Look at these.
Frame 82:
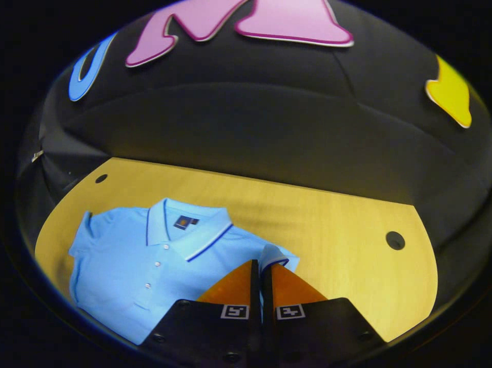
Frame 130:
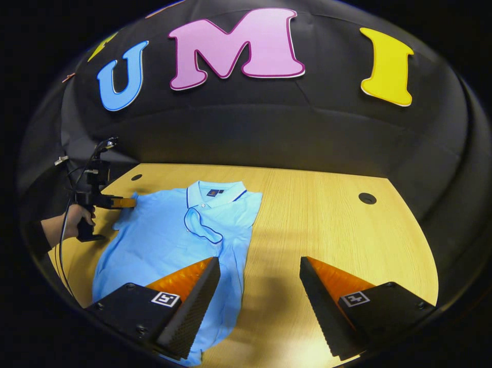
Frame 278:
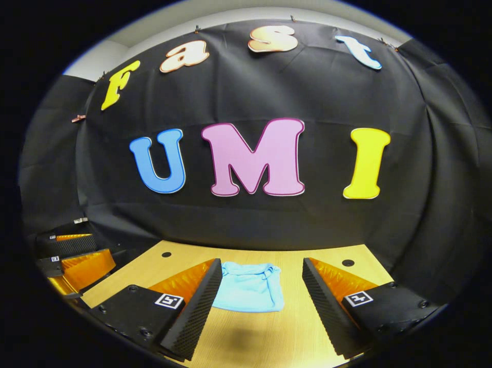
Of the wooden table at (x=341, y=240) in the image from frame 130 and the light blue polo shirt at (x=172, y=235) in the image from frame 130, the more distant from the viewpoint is the light blue polo shirt.
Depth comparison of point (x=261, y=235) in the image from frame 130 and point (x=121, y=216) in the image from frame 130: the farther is point (x=121, y=216) in the image from frame 130.
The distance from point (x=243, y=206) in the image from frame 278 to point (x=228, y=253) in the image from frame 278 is 29 centimeters.
